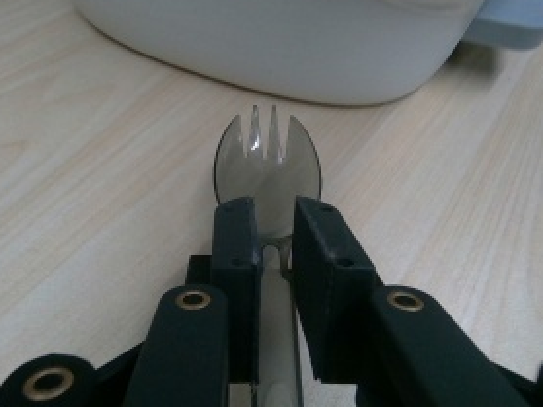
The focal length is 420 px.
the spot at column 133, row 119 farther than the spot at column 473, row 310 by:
2.6 centimeters
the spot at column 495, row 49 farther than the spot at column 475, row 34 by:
3.7 centimeters
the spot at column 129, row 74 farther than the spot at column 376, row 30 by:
2.8 centimeters
